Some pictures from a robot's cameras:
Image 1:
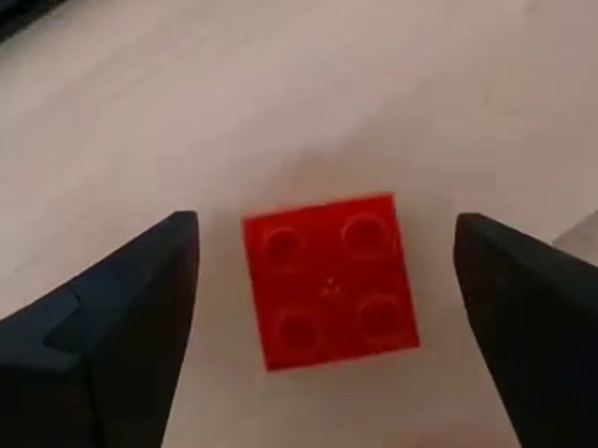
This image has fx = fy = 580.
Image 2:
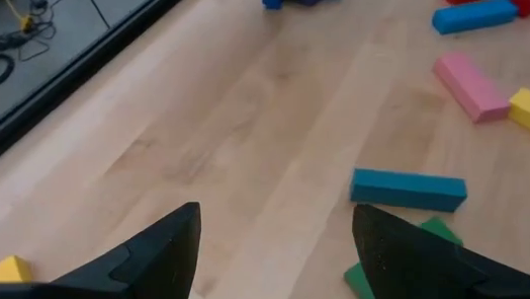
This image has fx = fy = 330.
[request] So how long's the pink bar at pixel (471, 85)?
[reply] 76 mm
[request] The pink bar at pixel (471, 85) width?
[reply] 30 mm
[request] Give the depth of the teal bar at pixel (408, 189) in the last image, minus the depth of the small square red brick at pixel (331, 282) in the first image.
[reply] 112 mm
